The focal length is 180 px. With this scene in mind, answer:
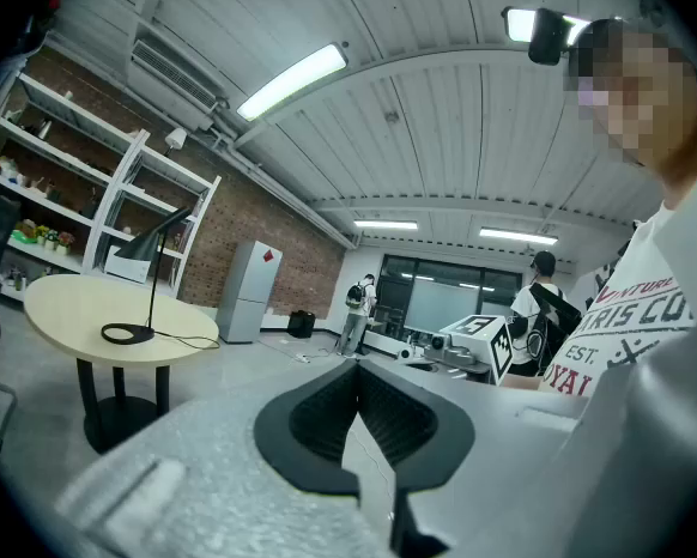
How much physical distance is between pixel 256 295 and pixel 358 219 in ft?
6.74

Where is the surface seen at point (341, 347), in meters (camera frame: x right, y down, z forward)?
(-0.124, 1.282, 3.248)

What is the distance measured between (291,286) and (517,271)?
4888 millimetres

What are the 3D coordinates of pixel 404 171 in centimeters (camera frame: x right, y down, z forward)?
(69.1, -133.5, 198.6)

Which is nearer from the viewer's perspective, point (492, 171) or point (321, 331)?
point (492, 171)

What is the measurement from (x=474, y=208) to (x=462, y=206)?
16.1 cm

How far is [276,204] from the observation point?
9.639ft

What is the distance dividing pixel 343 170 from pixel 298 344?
9.656 feet

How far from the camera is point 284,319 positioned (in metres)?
3.58

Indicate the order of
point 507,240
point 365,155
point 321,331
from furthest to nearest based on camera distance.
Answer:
point 321,331, point 507,240, point 365,155

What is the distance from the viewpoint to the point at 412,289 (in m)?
4.17

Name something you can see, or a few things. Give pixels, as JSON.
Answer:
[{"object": "lamp", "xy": [149, 244]}]

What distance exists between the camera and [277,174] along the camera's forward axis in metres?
2.78

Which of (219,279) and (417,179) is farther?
(219,279)

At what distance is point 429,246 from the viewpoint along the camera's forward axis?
385.7 centimetres

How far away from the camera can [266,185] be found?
8.054 ft

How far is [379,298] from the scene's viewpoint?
14.689 ft

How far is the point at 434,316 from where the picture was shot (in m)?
3.81
